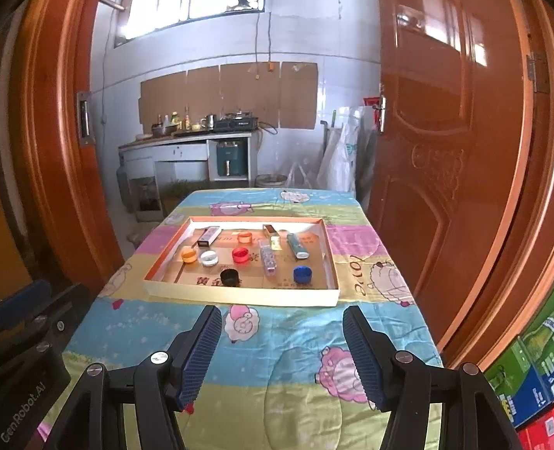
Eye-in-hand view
From the viewpoint of this photo, point (268, 392) is 21.0 cm away.
From the lens, point (196, 183) is about 209.8 cm away.
Point (259, 253) appears at a camera distance of 43.7 cm.
As for point (313, 350) and point (187, 354), the farther away is point (313, 350).
